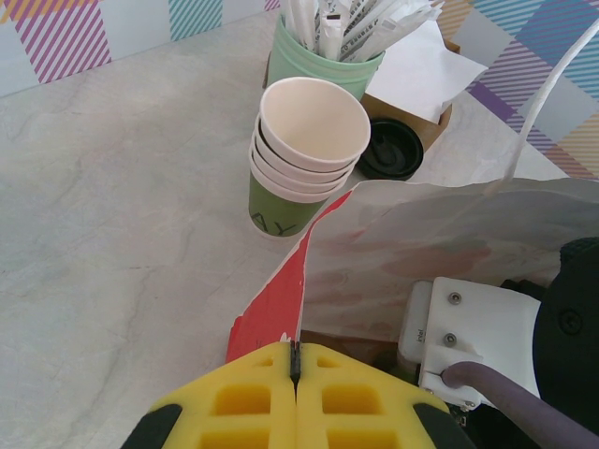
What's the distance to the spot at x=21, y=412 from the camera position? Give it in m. The depth of the spot at x=21, y=412 is 0.277 metres.
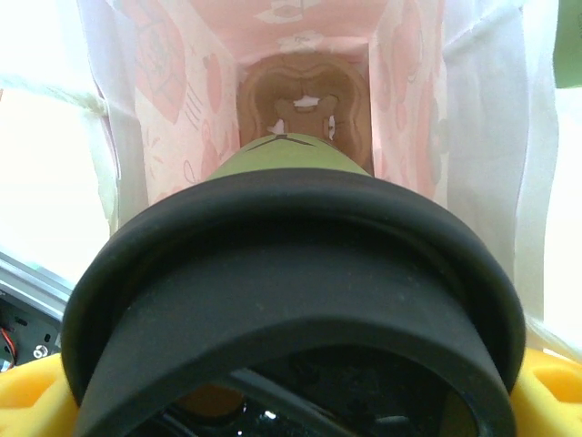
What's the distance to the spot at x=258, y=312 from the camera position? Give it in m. The depth of the spot at x=258, y=312 is 0.045 metres.
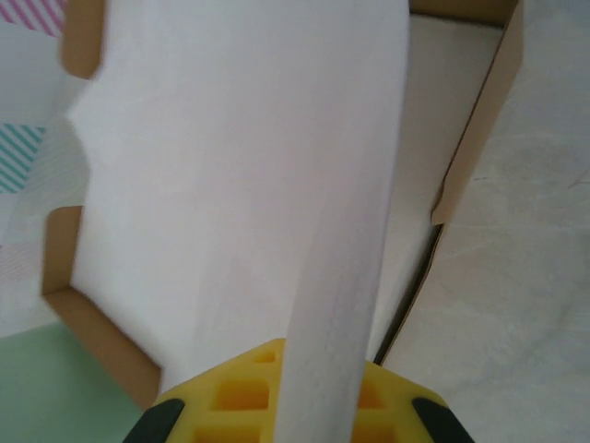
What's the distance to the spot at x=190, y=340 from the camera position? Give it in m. The depth of the spot at x=190, y=340 is 0.198 metres.
